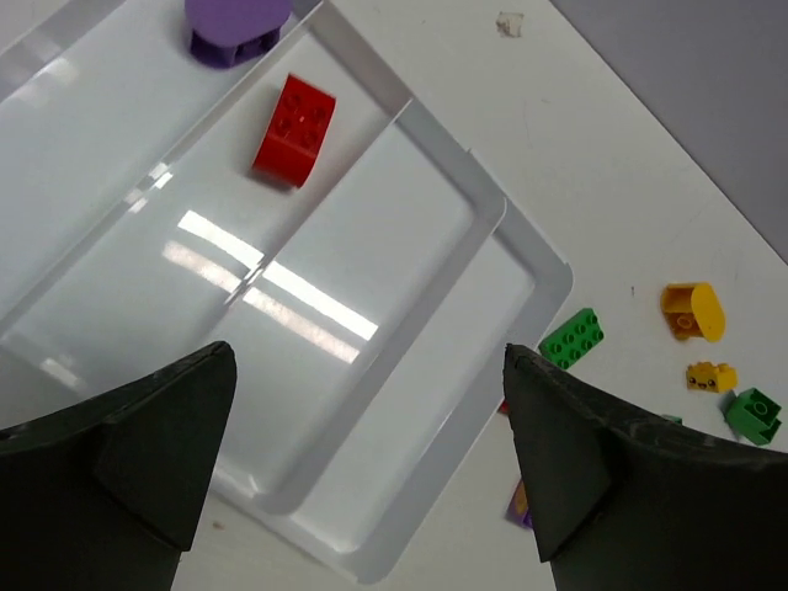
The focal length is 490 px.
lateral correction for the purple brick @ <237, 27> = Left.
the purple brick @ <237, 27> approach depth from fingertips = 212 mm.
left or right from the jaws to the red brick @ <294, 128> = Left.
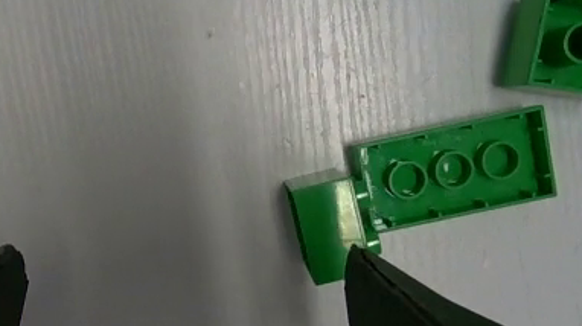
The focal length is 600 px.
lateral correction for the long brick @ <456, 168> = Right.
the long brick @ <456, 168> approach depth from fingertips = 57 mm.
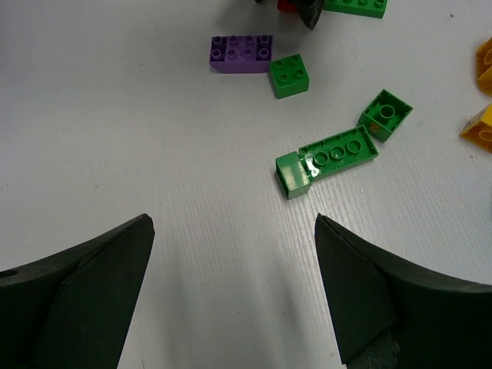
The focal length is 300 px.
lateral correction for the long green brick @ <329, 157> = Right.
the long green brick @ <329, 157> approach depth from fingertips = 115 mm.
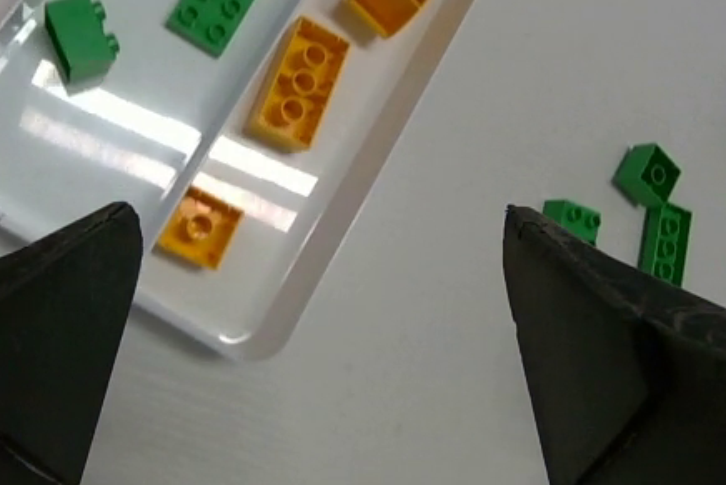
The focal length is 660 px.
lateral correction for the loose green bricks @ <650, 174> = Right.
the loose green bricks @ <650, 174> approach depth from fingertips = 186 mm.
